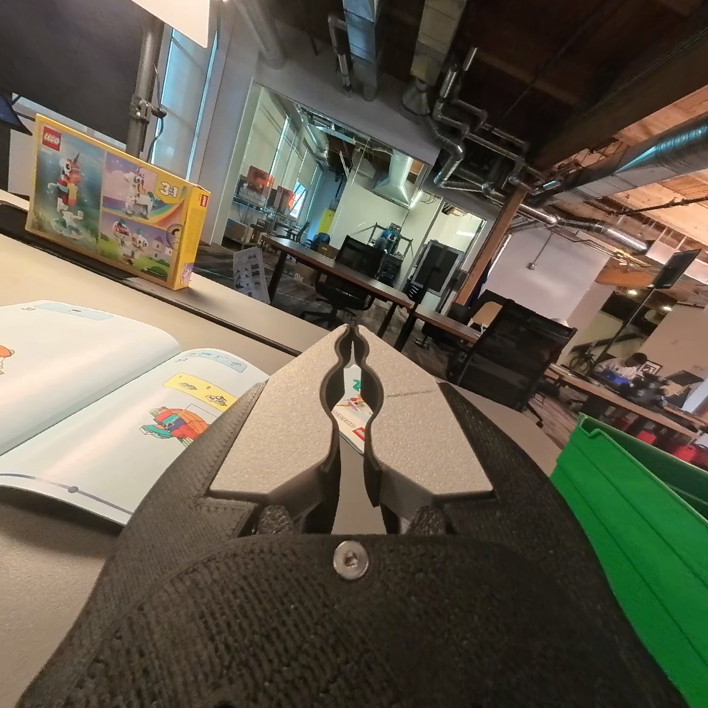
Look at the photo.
Guess how far the point at [290, 74] is from the lens.
a: 21 feet
b: 6 feet
c: 14 feet
d: 9 feet
Answer:
c
Guess how far the point at [499, 308] is from the lens.
a: 8 feet
b: 2 feet
c: 4 feet
d: 14 feet
Answer:
a
Guess how far the point at [538, 365] is from the lens.
a: 13 feet
b: 6 feet
Answer:
b
Guess how far the point at [516, 390] is from the lens.
a: 18 feet
b: 11 feet
c: 6 feet
d: 4 feet
Answer:
c
Guess how far the point at [616, 28] is from the lens.
a: 4 feet
b: 8 feet
Answer:
b
Distance of the point at [84, 479] from camera < 0.3 feet?
a: Yes
b: No
Answer:
b
